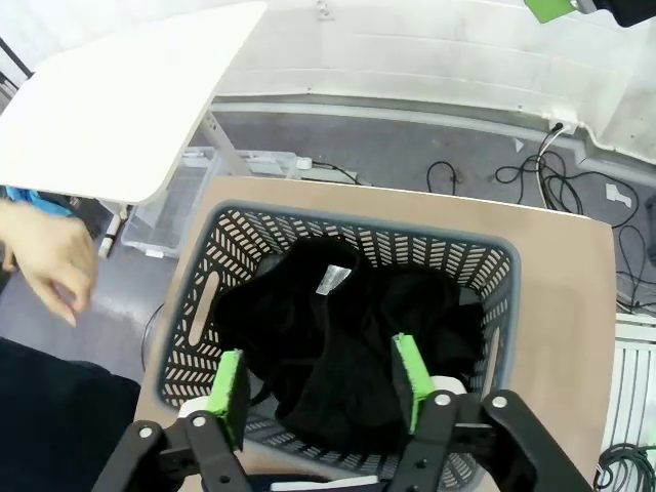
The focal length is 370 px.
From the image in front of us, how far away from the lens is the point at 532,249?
40.8cm

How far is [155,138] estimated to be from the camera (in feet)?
2.07

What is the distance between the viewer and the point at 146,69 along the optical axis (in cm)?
75.7

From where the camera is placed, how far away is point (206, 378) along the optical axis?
0.39m

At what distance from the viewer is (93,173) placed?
64.5 cm

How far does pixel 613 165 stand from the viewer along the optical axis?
1.27 metres

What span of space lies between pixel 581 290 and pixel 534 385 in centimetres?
13.1

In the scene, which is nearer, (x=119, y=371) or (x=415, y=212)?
(x=415, y=212)

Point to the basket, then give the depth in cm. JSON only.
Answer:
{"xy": [411, 249], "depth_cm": 34.7}

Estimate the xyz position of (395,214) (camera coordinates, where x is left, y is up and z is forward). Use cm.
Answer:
(-8.6, 4.4, 46.5)

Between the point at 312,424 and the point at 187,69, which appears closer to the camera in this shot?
the point at 312,424

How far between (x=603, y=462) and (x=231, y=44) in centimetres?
105.1

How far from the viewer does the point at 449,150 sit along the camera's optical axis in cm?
149.9

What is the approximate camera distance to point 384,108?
5.328ft

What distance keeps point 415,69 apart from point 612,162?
0.98m

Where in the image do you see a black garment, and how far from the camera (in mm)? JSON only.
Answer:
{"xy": [349, 337], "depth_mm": 296}

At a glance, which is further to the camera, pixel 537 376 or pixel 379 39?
pixel 379 39

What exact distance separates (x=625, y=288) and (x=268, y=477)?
1435 millimetres

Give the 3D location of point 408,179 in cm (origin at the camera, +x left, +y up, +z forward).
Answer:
(-33.4, 28.7, 148.5)
